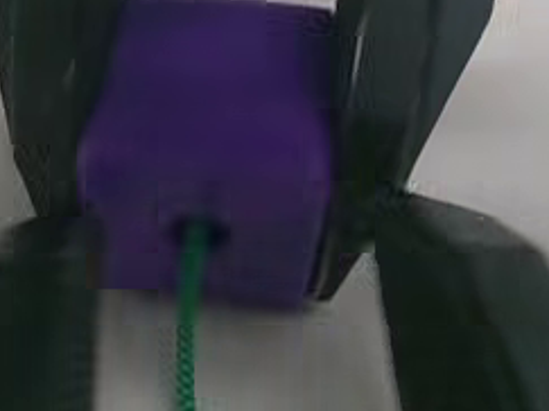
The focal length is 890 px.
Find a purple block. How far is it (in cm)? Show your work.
Position in the image: (211, 120)
Edges: (83, 136), (331, 161)
Size in pixels = sqrt((331 - 83)**2 + (161 - 136)**2) = 249 px
Real size ~ 2.7 cm
Depth = focal length * real size / size in pixels = 890 * 2.7 / 249 = 9.7 cm
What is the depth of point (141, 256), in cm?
10.7
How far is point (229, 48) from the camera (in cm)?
10.2
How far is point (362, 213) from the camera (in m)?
0.099
